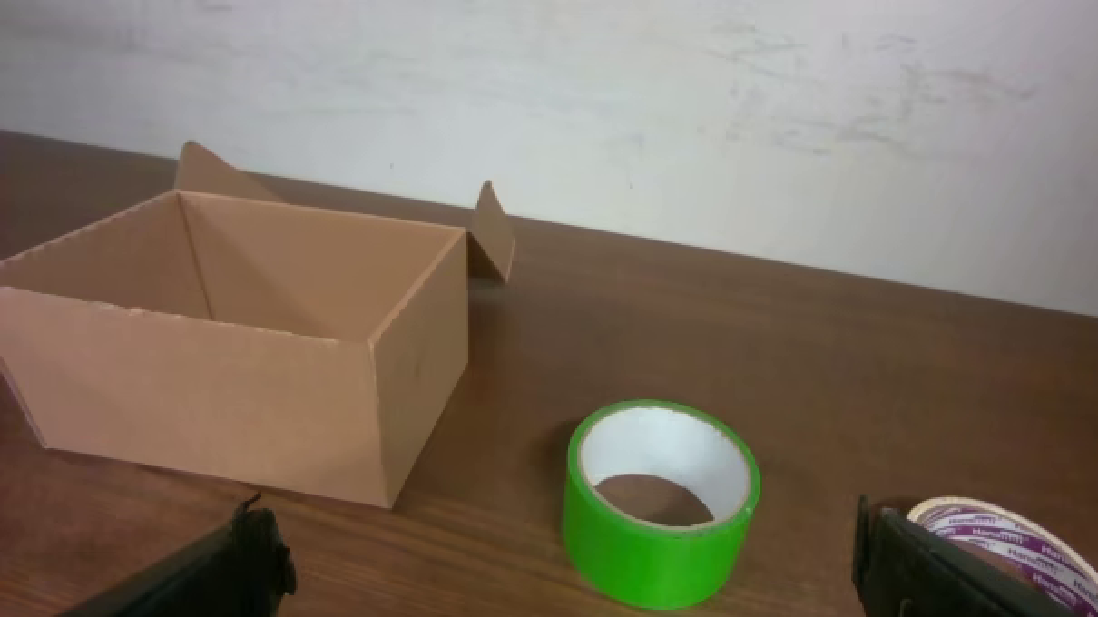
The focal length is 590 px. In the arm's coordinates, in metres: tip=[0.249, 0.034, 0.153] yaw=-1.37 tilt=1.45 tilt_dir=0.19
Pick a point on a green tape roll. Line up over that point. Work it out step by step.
Green tape roll: at (659, 565)
Going straight down, the gripper lands: below the picture
Gap right in the picture ~ 0.046 m
Gap up in the picture ~ 0.095 m
Picture right, in the arm's axes = (cos(yaw), sin(yaw)) = (cos(-1.37), sin(-1.37)) = (0.199, -0.980)
Picture up, in the arm's axes = (-sin(yaw), cos(yaw)) = (0.980, 0.199)
Move = gap right * picture right + gap up * picture up = 0.046 * (0.199, -0.980) + 0.095 * (0.980, 0.199) = (0.102, -0.026) m
Goal = tip + move = (0.249, 0.034) + (0.102, -0.026) = (0.351, 0.008) m
Distance to move = sqrt(0.102**2 + (-0.026)**2) = 0.105 m
Lined up to begin with (within 0.02 m)? 0.105 >= 0.02, so no
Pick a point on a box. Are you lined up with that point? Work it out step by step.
Box: at (316, 305)
Going straight down, the gripper lands: below the picture
Gap right in the picture ~ -0.168 m
Gap up in the picture ~ 0.285 m
Picture right, in the arm's axes = (cos(yaw), sin(yaw)) = (cos(-1.37), sin(-1.37)) = (0.199, -0.980)
Picture up, in the arm's axes = (-sin(yaw), cos(yaw)) = (0.980, 0.199)
Move = gap right * picture right + gap up * picture up = -0.168 * (0.199, -0.980) + 0.285 * (0.980, 0.199) = (0.246, 0.221) m
Goal = tip + move = (0.249, 0.034) + (0.246, 0.221) = (0.495, 0.255) m
Distance to move = sqrt(0.246**2 + 0.221**2) = 0.331 m
Lined up (within 0.02 m)? 0.331 >= 0.02, so no
